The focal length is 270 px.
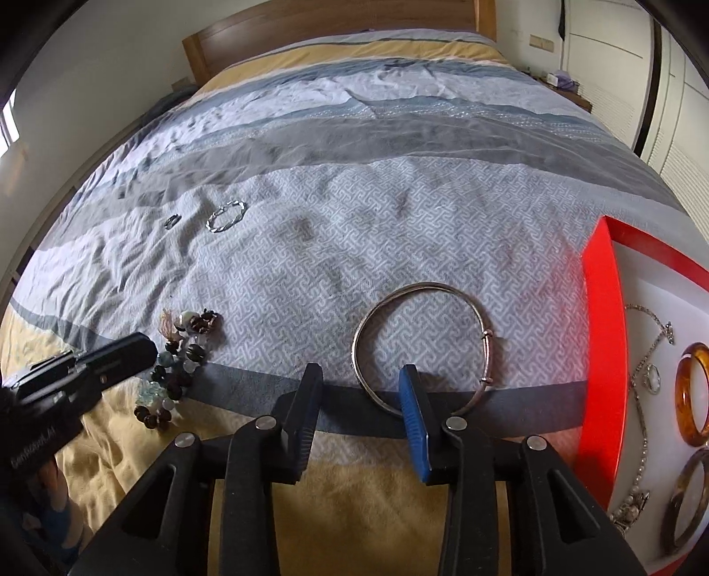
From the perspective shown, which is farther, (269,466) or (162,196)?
(162,196)

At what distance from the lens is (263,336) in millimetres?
138

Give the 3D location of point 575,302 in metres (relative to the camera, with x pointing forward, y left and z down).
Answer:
(0.121, -0.122, 0.000)

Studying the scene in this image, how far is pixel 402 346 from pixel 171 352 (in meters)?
0.140

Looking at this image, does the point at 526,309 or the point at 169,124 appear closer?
the point at 526,309

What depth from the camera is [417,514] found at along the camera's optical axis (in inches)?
3.34

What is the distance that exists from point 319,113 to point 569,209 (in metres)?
0.355

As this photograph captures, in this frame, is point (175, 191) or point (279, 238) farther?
point (175, 191)

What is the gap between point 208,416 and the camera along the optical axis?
0.117 metres

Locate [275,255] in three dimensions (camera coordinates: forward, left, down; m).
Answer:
(0.169, 0.055, -0.030)

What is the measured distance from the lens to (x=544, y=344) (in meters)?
0.113

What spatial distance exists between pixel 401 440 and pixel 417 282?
8.0 cm

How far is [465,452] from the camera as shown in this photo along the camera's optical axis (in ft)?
0.214

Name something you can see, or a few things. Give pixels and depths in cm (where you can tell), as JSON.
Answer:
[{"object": "bed", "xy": [399, 186], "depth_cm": 18.7}, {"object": "bangle", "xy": [425, 346]}]

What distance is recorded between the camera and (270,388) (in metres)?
0.122

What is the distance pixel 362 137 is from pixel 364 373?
242 mm

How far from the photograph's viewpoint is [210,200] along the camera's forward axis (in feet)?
0.751

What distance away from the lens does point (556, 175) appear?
0.587 feet
